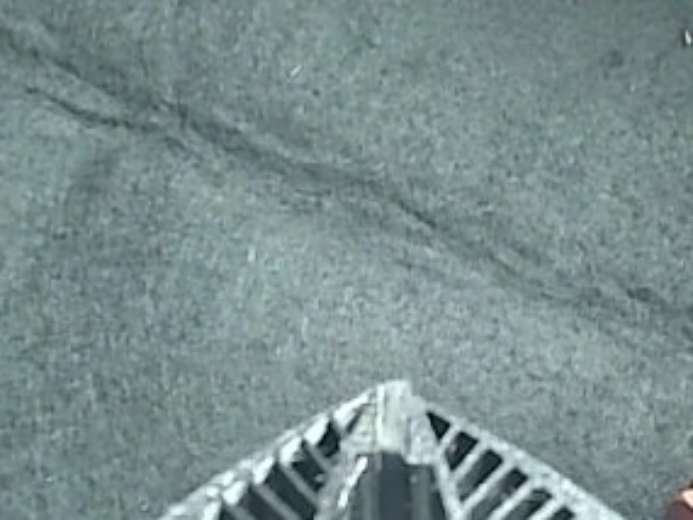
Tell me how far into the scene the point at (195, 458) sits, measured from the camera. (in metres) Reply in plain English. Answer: Maybe 0.172 meters.
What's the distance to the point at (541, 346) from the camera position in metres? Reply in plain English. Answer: 0.190 meters or so.
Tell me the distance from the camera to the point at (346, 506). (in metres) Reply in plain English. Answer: Somewhere near 0.114 meters.
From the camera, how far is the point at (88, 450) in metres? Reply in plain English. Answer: Roughly 0.171 meters from the viewpoint.
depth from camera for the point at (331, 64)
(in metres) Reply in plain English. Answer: Looks like 0.210 meters.
